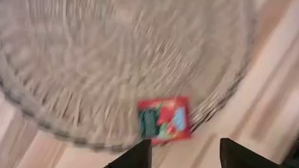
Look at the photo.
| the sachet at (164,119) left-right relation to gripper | left |
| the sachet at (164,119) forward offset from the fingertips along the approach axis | 18.8 cm |
